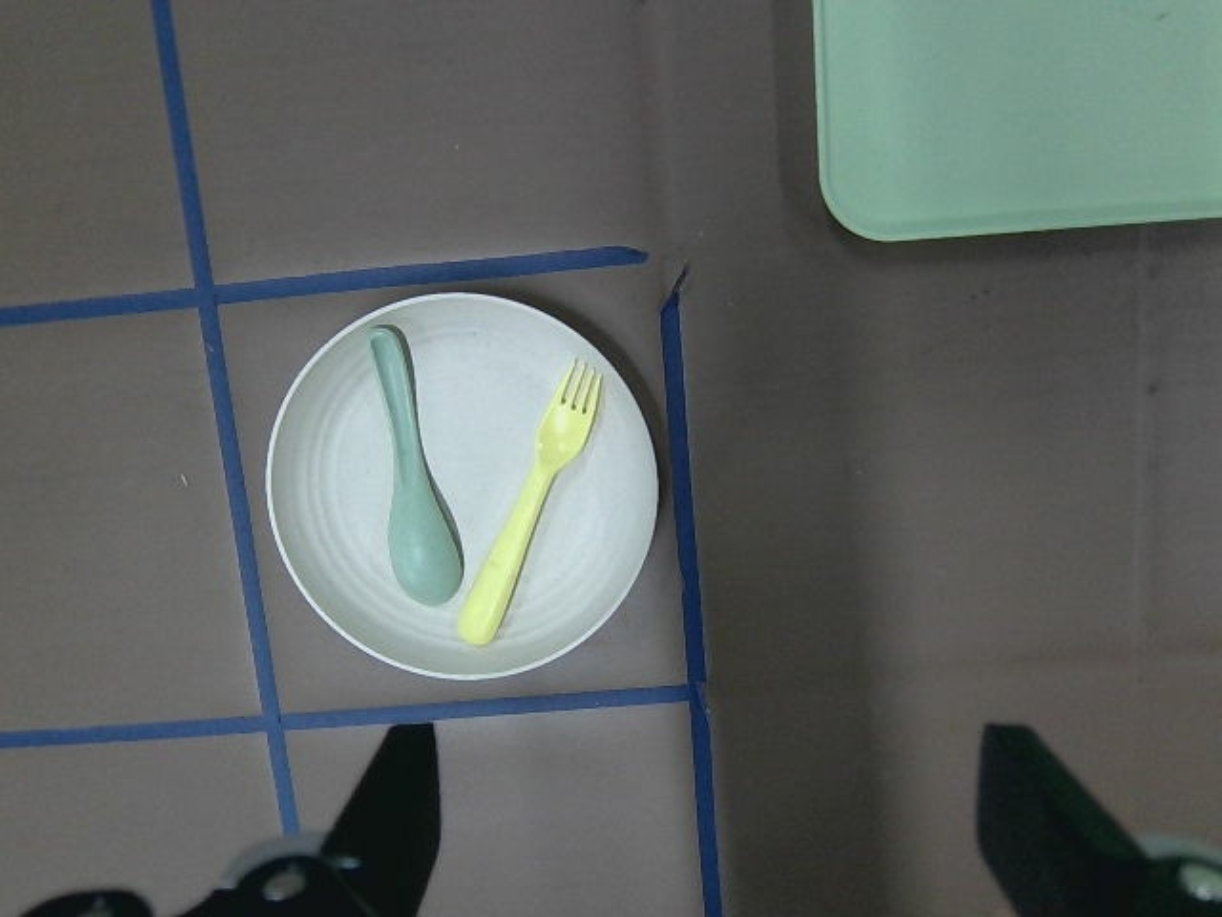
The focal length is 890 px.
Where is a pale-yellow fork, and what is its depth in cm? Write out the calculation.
Position in the image: (531, 503)
Endpoints: (474, 644), (591, 366)
Span in pixels = sqrt((591 - 474)^2 + (644 - 366)^2) = 302 px
True span ≈ 16.3 cm
Depth = focal length * true span / span in pixels = 890 * 16.3 / 302 = 48.0 cm
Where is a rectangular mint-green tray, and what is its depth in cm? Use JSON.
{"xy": [1012, 115], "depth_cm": 44.3}
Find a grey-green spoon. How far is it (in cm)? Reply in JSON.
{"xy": [413, 499], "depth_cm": 47.3}
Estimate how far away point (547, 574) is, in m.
0.489
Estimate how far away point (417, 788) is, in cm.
12.4
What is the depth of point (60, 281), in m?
0.468
